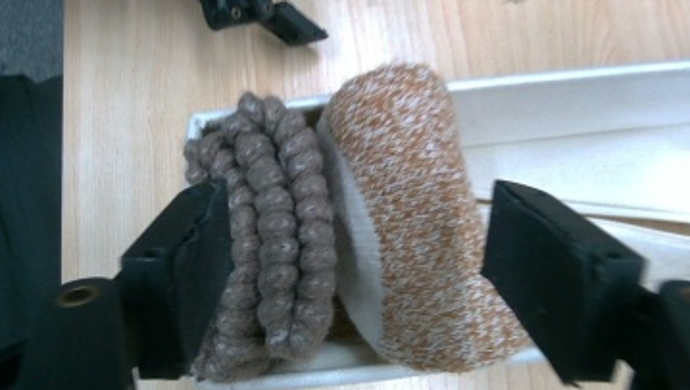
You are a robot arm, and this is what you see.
Q1. I'd like the distance from the camera to the spot at (179, 239). [cm] No need to be exact.
A1. 7cm

Q2. What depth does the camera see the spot at (254, 389) at? [cm] No need to be exact.
A2. 14cm

Q3. Assess if the spot at (602, 279) is at a larger distance from the camera than the spot at (10, 208). Yes or no?
A3. no

